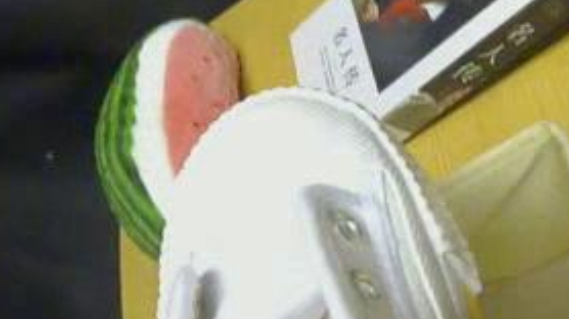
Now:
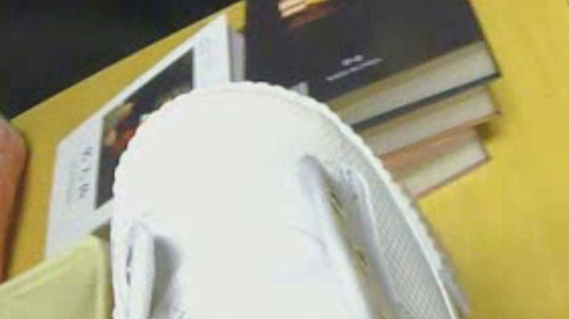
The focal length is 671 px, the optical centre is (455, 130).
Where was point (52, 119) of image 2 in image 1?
[268, 13]
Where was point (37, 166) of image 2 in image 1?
[259, 70]
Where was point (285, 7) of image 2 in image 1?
out of view
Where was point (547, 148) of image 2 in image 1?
out of view
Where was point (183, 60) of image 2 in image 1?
out of view
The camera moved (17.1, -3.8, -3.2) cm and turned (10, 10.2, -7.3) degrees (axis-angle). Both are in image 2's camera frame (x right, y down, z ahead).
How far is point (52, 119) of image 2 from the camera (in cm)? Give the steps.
In image 1: (268, 13)
Lens distortion: too large to triangulate
Estimated depth ≈ 72.6 cm
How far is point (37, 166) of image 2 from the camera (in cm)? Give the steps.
In image 1: (259, 70)
Lens distortion: too large to triangulate
Estimated depth ≈ 67.8 cm
